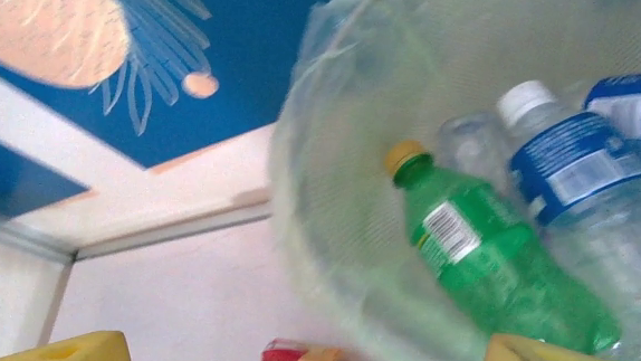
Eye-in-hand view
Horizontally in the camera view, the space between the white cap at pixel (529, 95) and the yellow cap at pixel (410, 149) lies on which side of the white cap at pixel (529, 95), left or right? left
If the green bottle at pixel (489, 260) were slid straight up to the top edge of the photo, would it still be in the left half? no
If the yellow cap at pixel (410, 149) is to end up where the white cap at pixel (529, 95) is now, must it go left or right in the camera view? right
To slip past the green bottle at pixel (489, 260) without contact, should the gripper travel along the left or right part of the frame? left
